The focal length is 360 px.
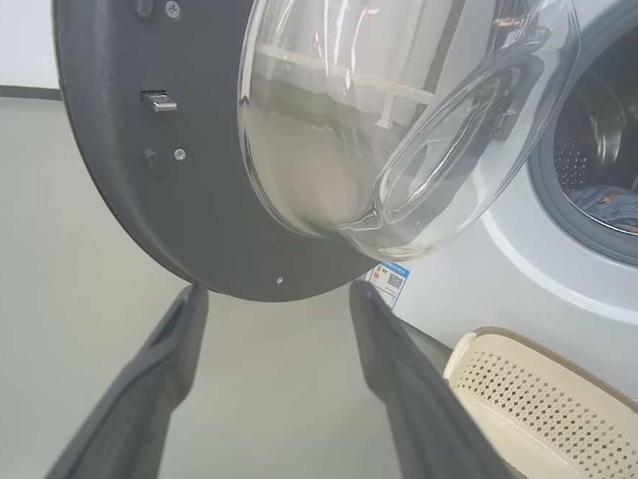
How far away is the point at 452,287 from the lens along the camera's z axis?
24.55 inches

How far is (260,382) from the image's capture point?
56.4 centimetres

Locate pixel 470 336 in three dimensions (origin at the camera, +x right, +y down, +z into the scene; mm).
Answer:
(219, 141, 546)

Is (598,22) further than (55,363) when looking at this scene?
No

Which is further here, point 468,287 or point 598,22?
point 468,287

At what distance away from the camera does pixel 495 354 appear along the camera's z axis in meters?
0.594

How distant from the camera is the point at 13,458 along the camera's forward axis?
0.402 m

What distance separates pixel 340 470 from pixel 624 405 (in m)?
0.400

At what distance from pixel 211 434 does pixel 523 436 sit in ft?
1.613

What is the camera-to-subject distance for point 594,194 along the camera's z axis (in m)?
0.610

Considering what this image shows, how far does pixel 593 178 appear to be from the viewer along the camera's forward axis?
69.8 cm

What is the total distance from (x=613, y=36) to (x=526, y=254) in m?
0.290

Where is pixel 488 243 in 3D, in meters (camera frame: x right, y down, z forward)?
(0.252, 0.006, 0.558)

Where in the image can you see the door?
(128, 156)

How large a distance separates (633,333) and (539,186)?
23.2 cm

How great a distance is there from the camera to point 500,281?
0.575m

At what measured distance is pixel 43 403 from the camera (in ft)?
1.502

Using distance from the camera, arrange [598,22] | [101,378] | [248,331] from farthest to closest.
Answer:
[248,331] > [101,378] > [598,22]
